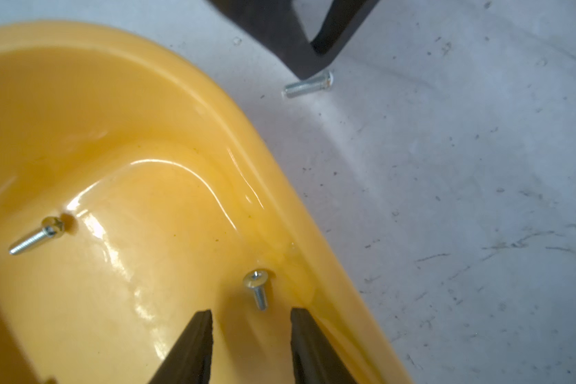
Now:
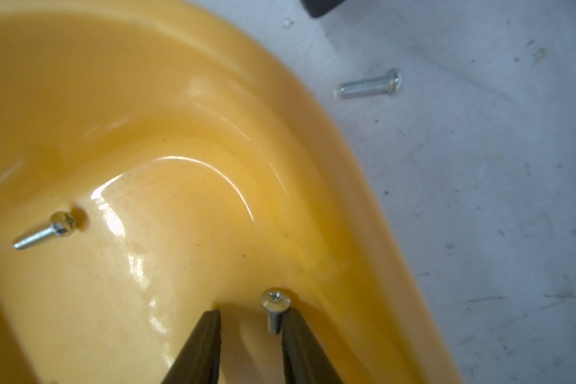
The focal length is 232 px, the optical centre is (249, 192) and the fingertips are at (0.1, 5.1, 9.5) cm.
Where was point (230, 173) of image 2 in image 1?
[198, 169]
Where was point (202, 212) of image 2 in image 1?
[177, 206]
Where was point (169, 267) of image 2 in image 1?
[150, 258]
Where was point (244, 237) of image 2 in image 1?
[215, 224]
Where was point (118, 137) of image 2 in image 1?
[98, 147]
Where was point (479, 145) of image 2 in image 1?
[408, 125]
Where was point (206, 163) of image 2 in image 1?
[176, 163]
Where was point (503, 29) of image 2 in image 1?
[414, 30]
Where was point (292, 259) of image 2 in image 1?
[259, 238]
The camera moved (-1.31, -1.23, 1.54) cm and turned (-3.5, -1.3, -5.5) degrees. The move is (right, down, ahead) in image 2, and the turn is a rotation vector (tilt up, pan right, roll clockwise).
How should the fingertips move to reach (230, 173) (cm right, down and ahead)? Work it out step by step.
Same point in image 1: (198, 169)
Lens distortion: small
Without the rotation = (198, 169) rotated by (3.5, 1.3, 5.5) degrees = (206, 150)
Parallax in x = 206 - 230 = -24 px
Pixels from centre = 206 - 249 = -43 px
Depth = (focal length * move right - pixels from centre * move ahead) / parallax = (232 * (-1.31) - (-43) * 1.54) / (-24) = (-303.92 - (-66.22)) / (-24) = -237.7 / (-24) = 9.9 cm
Right of the camera = (x - centre x) * depth / focal length = (230 - 249) * 9.9 / 232 = -0.8 cm
Down from the camera = (y - centre y) * depth / focal length = (173 - 192) * 9.9 / 232 = -0.8 cm
Offset = (right, down, depth) - fingertips = (-0.8, -0.8, 9.9) - (0.1, 5.1, 9.5) = (-0.9, -5.9, 0.4) cm
Is that point where the fingertips would close? no
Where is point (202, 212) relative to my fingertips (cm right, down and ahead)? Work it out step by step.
Same point in image 1: (177, 206)
Lens distortion: small
Without the rotation = (177, 206) rotated by (3.5, 1.3, 5.5) degrees = (182, 185)
Parallax in y = 185 - 212 = -27 px
Pixels from centre = 185 - 192 = -7 px
Depth = (focal length * move down - pixels from centre * move ahead) / parallax = (232 * (-1.23) - (-7) * 1.54) / (-27) = (-285.36 - (-10.78)) / (-27) = -274.58 / (-27) = 10.2 cm
Right of the camera = (x - centre x) * depth / focal length = (202 - 249) * 10.2 / 232 = -2.1 cm
Down from the camera = (y - centre y) * depth / focal length = (212 - 192) * 10.2 / 232 = 0.9 cm
Offset = (right, down, depth) - fingertips = (-2.1, 0.9, 10.2) - (0.1, 5.1, 9.5) = (-2.2, -4.2, 0.7) cm
Is that point where the fingertips would close? no
